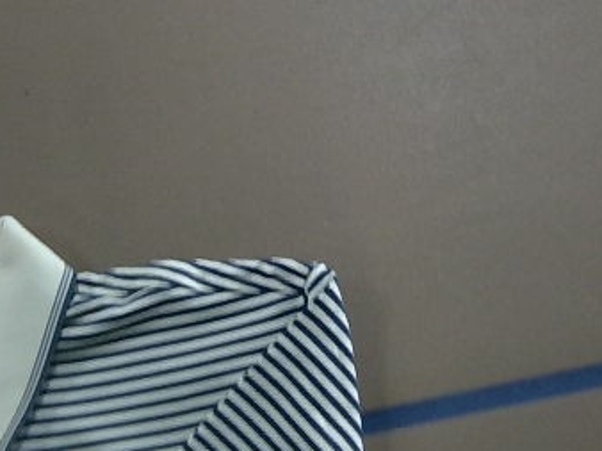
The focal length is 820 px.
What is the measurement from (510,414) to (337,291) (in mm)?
89

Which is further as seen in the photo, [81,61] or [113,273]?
[81,61]

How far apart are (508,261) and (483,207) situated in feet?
0.088

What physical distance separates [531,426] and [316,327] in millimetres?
99

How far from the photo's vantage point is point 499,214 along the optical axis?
372mm

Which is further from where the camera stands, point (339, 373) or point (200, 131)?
point (200, 131)

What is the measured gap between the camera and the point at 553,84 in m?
0.388

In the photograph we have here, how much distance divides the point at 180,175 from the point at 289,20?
0.312ft

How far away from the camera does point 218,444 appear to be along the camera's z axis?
1.116 feet

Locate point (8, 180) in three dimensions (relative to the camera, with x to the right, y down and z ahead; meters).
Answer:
(-0.141, -0.021, 0.395)

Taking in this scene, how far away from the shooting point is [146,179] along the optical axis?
390 mm

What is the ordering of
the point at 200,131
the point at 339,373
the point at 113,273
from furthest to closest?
the point at 200,131, the point at 113,273, the point at 339,373

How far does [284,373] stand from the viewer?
1.131ft

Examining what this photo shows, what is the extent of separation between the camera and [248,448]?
0.339 metres

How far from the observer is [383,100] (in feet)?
1.286

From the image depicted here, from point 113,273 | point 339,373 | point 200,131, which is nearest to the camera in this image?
point 339,373

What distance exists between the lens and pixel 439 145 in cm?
38.4

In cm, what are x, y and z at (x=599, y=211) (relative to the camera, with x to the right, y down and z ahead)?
(13.3, -0.6, 36.9)

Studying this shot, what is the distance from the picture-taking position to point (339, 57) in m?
0.400

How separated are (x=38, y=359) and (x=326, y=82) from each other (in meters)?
0.184

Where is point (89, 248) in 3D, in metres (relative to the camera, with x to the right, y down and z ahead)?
(-0.098, 0.011, 0.382)

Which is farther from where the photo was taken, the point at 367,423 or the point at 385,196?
the point at 385,196

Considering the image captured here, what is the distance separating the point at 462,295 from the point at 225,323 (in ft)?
0.343
